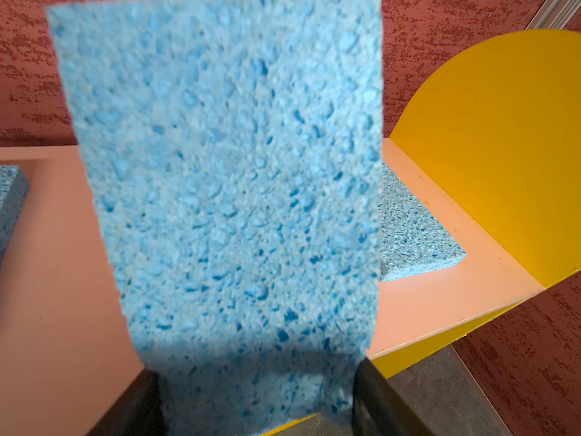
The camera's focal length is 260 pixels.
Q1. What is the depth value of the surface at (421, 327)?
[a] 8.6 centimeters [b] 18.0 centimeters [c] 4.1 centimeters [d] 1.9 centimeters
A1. b

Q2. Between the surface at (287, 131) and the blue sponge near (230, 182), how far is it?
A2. 1.8 centimeters.

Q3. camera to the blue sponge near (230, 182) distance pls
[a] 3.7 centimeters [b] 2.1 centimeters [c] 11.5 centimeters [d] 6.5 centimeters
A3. d

